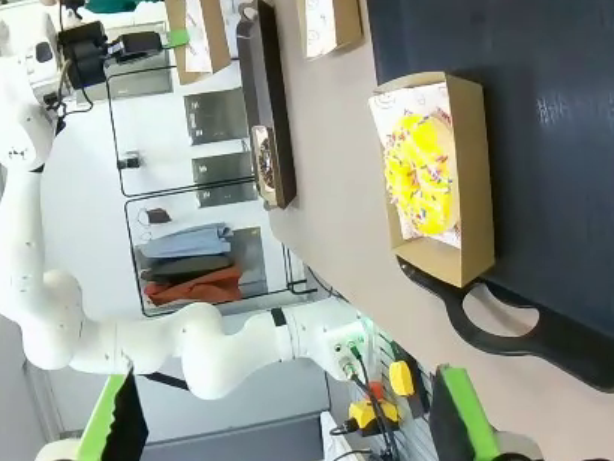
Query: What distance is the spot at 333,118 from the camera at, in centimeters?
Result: 68.2cm
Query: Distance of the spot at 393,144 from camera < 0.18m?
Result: No
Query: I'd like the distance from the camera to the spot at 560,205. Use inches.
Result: 11.4in
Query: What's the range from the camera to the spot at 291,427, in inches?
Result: 192.1in
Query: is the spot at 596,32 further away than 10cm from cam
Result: Yes
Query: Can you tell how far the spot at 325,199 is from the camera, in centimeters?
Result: 78.5cm
